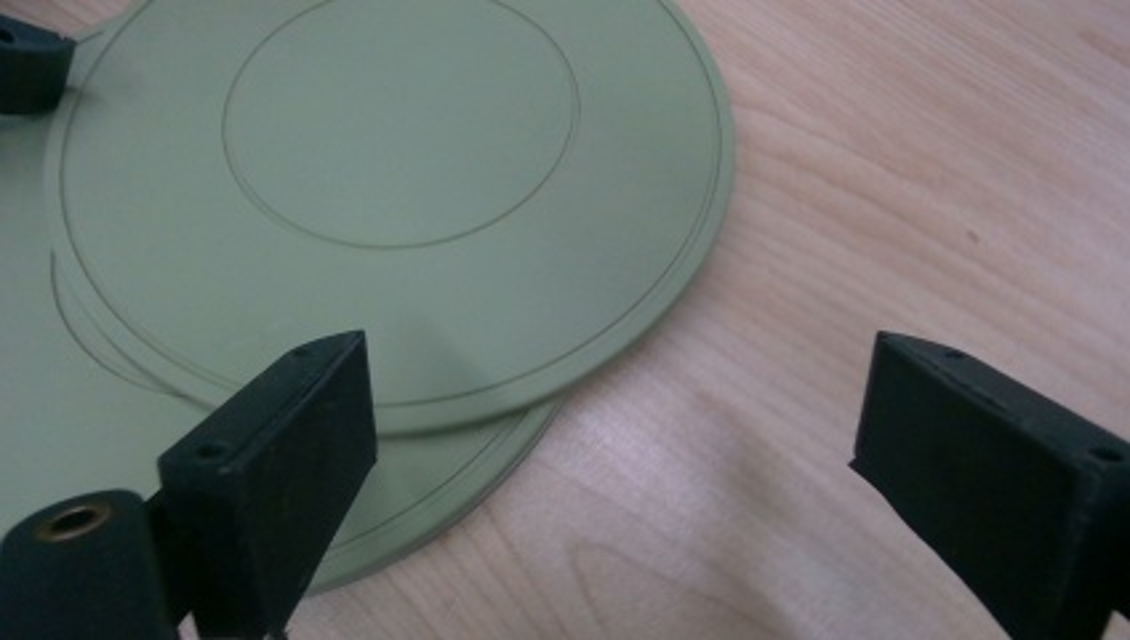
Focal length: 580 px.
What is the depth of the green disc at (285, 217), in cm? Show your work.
Real size ~ 14.6 cm
Opposite edges: (49, 217), (720, 217)
Apparent size = 720 - 49 = 671 px
Distance = focal length * real size / apparent size = 580 * 14.6 / 671 = 12.6 cm
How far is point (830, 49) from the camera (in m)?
0.176
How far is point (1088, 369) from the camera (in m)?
0.136
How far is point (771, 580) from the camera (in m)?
0.115
